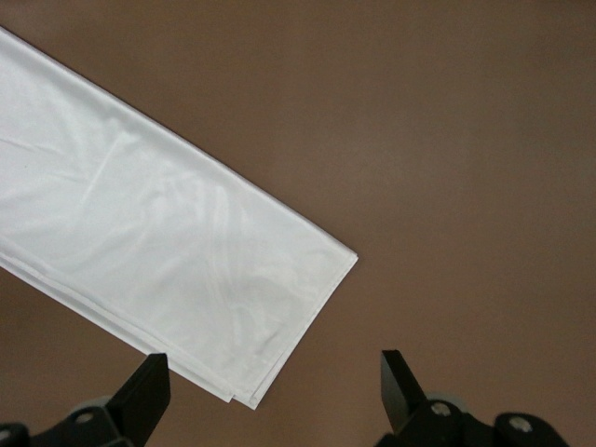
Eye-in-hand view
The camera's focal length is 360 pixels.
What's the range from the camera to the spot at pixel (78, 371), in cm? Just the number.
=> 64.4
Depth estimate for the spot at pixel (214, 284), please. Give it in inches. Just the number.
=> 24.6
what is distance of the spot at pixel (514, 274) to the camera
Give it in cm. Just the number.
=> 62.2
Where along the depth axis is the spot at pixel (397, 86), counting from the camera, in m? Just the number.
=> 0.596
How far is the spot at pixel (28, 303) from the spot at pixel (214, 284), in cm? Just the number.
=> 33.5
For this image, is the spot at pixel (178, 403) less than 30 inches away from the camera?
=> Yes.
